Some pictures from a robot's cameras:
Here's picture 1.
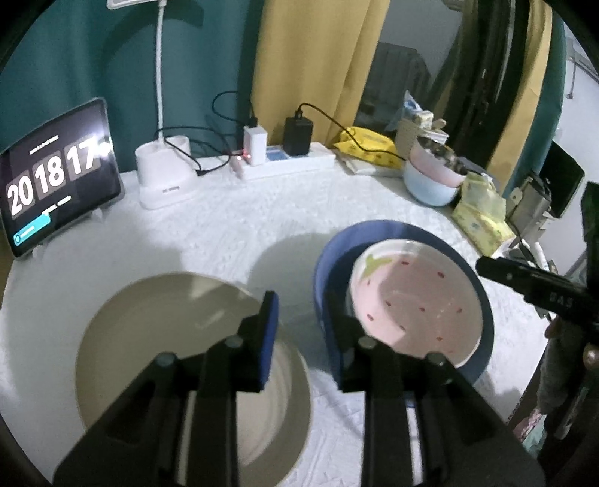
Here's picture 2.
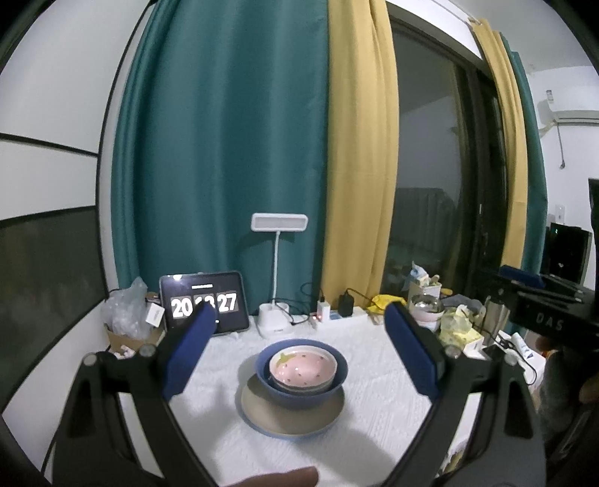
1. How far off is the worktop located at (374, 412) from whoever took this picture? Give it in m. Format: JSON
{"value_m": 0.34}
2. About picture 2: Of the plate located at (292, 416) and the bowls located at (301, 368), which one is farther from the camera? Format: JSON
{"value": "bowls"}
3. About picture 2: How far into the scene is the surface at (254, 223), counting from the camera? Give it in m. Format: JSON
{"value_m": 0.57}
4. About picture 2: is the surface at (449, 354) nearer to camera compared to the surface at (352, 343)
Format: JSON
{"value": true}
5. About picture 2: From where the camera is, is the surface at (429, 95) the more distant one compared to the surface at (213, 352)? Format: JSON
{"value": true}
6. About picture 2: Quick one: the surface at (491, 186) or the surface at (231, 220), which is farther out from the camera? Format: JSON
{"value": "surface at (491, 186)"}
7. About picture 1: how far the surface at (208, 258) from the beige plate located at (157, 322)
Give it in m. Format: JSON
{"value_m": 0.10}
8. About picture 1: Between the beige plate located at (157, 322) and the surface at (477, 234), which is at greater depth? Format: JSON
{"value": "surface at (477, 234)"}
